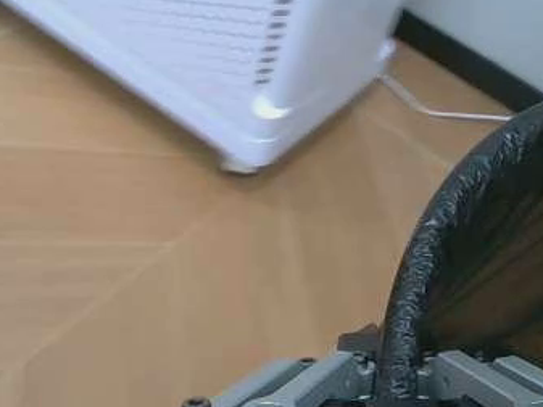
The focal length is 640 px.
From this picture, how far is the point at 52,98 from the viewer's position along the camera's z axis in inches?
33.10

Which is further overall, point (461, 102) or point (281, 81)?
point (461, 102)

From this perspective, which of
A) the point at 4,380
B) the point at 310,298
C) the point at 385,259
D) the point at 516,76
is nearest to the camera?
the point at 4,380

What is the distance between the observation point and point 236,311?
684 mm

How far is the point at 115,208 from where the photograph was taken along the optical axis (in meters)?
0.743

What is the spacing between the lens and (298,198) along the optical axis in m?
0.825

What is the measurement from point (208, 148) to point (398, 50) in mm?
445

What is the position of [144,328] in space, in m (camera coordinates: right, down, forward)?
(-0.123, 0.125, 0.647)

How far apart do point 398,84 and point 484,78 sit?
0.144 metres

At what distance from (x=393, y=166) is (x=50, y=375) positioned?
535 millimetres

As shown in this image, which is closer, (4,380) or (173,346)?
(4,380)

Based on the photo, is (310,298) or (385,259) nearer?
(310,298)

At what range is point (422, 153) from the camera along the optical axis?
95.3 centimetres

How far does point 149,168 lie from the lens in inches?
31.38

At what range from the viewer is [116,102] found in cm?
86.5

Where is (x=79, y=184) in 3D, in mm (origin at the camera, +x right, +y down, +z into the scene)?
(-215, -22, 756)

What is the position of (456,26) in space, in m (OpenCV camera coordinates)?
(0.307, -0.294, 1.020)

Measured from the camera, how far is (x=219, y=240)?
745mm

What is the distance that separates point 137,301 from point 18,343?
11.4 cm

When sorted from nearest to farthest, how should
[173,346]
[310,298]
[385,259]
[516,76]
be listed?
[173,346] → [310,298] → [385,259] → [516,76]

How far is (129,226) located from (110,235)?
2.5 cm

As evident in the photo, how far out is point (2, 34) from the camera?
905mm

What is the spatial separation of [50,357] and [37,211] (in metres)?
0.179
